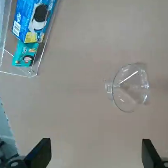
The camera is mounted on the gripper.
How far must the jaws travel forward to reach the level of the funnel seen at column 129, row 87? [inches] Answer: 10.6 inches
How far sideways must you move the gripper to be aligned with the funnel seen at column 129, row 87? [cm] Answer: Right by 6.8 centimetres
